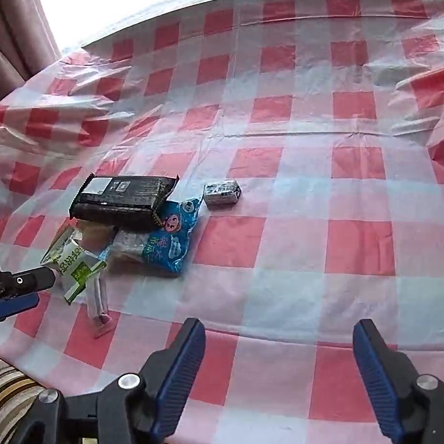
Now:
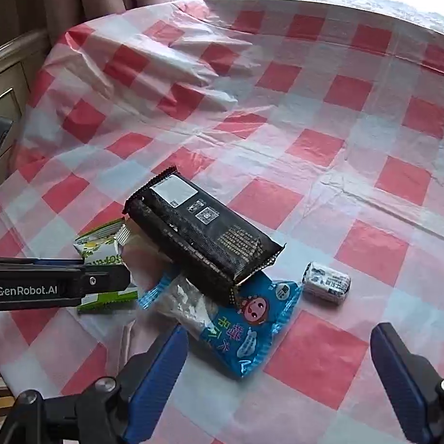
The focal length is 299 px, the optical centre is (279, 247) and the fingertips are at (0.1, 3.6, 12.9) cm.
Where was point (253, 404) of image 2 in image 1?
[191, 286]
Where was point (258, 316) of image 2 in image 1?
[175, 226]
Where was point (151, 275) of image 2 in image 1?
[103, 245]
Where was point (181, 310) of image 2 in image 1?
[127, 247]
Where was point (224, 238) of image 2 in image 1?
[137, 191]
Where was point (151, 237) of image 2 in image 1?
[94, 221]
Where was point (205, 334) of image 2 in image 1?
[144, 253]
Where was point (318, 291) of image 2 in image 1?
[216, 199]
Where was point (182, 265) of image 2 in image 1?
[118, 224]
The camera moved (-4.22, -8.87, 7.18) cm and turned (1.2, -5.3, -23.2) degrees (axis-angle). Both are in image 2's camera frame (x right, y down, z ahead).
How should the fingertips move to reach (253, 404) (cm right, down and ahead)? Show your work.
Same point in image 1: (191, 286)
Lens distortion: too large to triangulate
Depth ~ 17.1 cm
Right of the camera ~ -1.7 cm
Down from the camera ~ 10.0 cm
Offset = (right, down, depth) - fingertips = (-1.7, 10.0, 17.1) - (0.1, 3.6, 12.9) = (-1.8, 6.4, 4.2) cm
Between the fingers? no
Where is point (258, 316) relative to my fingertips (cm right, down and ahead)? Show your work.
Same point in image 1: (175, 226)
Lens distortion: small
With the camera's turn undone = (175, 226) rotated by (-1.2, 5.3, 23.2) degrees = (219, 200)
Disparity in y = 200 - 316 = -116 px
Pixels from centre = 200 - 247 = -47 px
Depth = (focal length * move down - pixels from centre * move ahead) / disparity = (299 * (-8.87) - (-47) * 7.18) / (-116) = (-2652.13 - (-337.46)) / (-116) = -2314.67 / (-116) = 20.0 cm
Right of the camera = (x - centre x) * depth / focal length = (258 - 279) * 20.0 / 299 = -1.4 cm
Down from the camera = (y - centre y) * depth / focal length = (316 - 247) * 20.0 / 299 = 4.6 cm
Offset = (right, down, depth) - fingertips = (-1.4, 4.6, 20.0) - (0.1, 3.6, 12.9) = (-1.5, 1.0, 7.1) cm
Between the fingers? no
